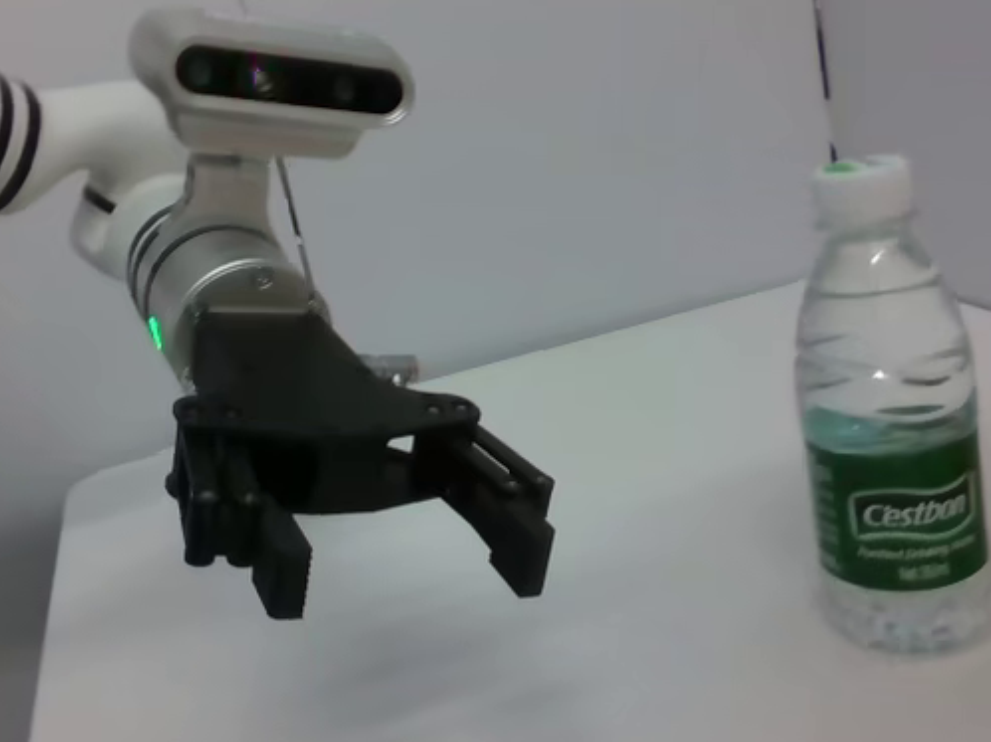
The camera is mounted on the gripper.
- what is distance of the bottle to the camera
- 16.3 inches
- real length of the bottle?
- 7.0 inches
